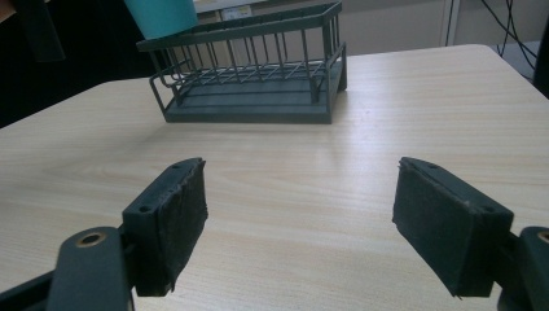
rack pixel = column 259, row 78
